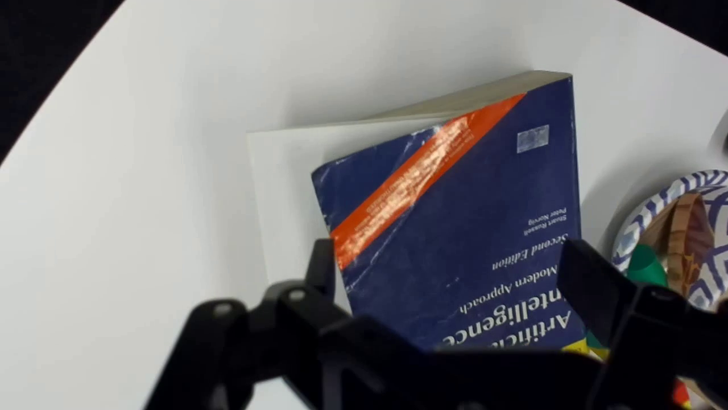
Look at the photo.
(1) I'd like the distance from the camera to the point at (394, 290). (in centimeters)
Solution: approximately 27 cm
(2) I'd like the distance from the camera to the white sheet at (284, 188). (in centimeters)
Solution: approximately 24 cm
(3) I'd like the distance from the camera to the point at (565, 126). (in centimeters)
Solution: approximately 27 cm
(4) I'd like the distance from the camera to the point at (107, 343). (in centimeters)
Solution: approximately 30 cm
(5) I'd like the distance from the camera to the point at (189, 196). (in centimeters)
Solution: approximately 28 cm
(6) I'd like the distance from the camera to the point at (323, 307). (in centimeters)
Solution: approximately 11 cm
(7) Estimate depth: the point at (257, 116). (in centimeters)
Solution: approximately 27 cm
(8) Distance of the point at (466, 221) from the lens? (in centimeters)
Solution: approximately 27 cm
